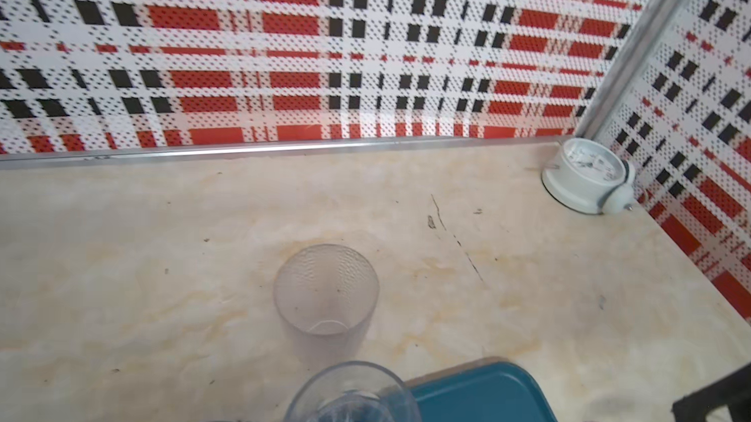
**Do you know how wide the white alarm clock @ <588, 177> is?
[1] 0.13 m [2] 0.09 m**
[1] 0.13 m

